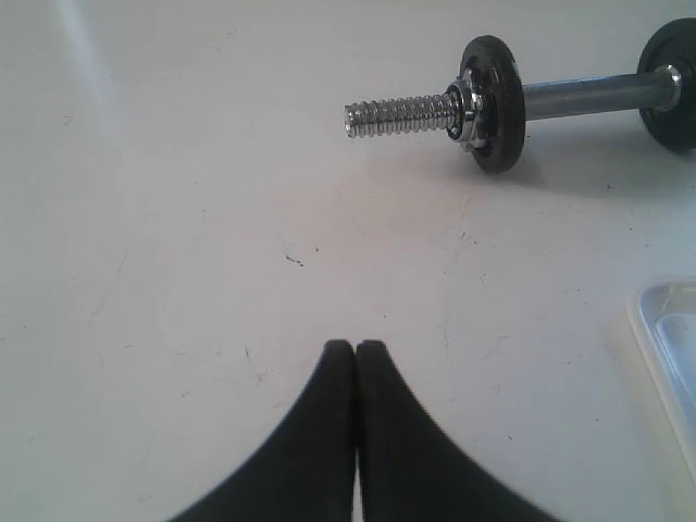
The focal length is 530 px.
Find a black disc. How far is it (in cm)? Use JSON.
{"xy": [489, 59], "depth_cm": 34.8}
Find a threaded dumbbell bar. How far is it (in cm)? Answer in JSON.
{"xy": [484, 109], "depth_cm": 35.5}
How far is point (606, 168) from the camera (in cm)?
40.1
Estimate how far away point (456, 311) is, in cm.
30.3
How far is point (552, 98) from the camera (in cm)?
37.2
